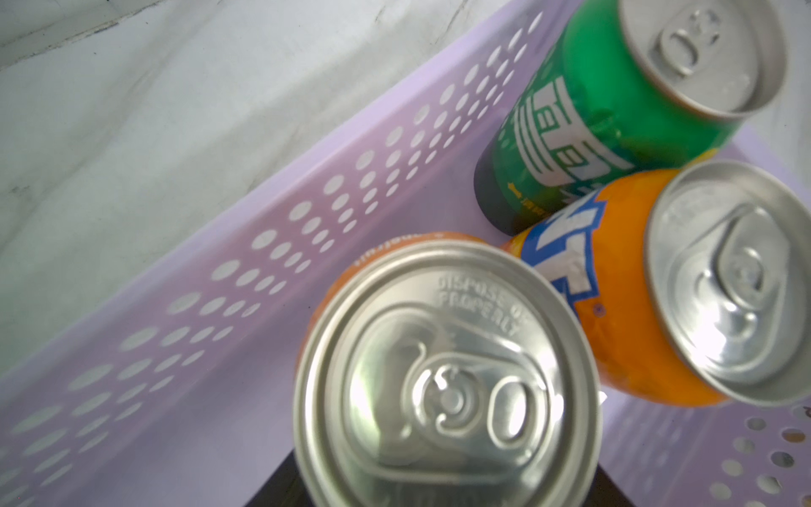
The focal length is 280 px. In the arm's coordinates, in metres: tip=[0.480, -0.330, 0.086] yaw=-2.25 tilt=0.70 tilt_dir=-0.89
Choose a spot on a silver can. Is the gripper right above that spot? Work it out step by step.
Silver can: pixel (727, 238)
Going straight down, the gripper lands at: (400, 379)
Gap right in the image ≈ 0.066 m
Gap up in the image ≈ 0.047 m
Image right, in the arm's axes = (cos(yaw), sin(yaw)) = (cos(-2.25), sin(-2.25)) = (-0.628, -0.778)
Image up, in the arm's axes = (-sin(yaw), cos(yaw)) = (0.778, -0.628)
Move = gap right × image right + gap up × image up = 0.066 × (-0.628, -0.778) + 0.047 × (0.778, -0.628) = (-0.005, -0.081) m
Goal = tip + move = (0.480, -0.330) + (-0.005, -0.081) = (0.475, -0.411) m
Distance to move = √((-0.005)² + (-0.081)²) = 0.081 m
Lined up (within 0.02 m)? 0.081 ≥ 0.02, so no
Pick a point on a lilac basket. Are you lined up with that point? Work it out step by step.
Lilac basket: pixel (145, 412)
Going straight down, the gripper lands at: (400, 379)
Gap right in the image ≈ -0.116 m
Gap up in the image ≈ -0.009 m
Image right, in the arm's axes = (cos(yaw), sin(yaw)) = (cos(-2.25), sin(-2.25)) = (-0.628, -0.778)
Image up, in the arm's axes = (-sin(yaw), cos(yaw)) = (0.778, -0.628)
Move = gap right × image right + gap up × image up = -0.116 × (-0.628, -0.778) + (-0.009) × (0.778, -0.628) = (0.066, 0.096) m
Goal = tip + move = (0.480, -0.330) + (0.066, 0.096) = (0.546, -0.234) m
Distance to move = √(0.066² + 0.096²) = 0.116 m
Lined up (within 0.02 m)? 0.116 ≥ 0.02, so no
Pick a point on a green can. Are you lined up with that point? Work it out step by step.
Green can: pixel (654, 74)
Going straight down, the gripper lands at: (400, 379)
Gap right in the image ≈ 0.052 m
Gap up in the image ≈ 0.086 m
Image right, in the arm's axes = (cos(yaw), sin(yaw)) = (cos(-2.25), sin(-2.25)) = (-0.628, -0.778)
Image up, in the arm's axes = (-sin(yaw), cos(yaw)) = (0.778, -0.628)
Move = gap right × image right + gap up × image up = 0.052 × (-0.628, -0.778) + 0.086 × (0.778, -0.628) = (0.034, -0.094) m
Goal = tip + move = (0.480, -0.330) + (0.034, -0.094) = (0.514, -0.424) m
Distance to move = √(0.034² + (-0.094)²) = 0.100 m
Lined up (within 0.02 m)? 0.100 ≥ 0.02, so no
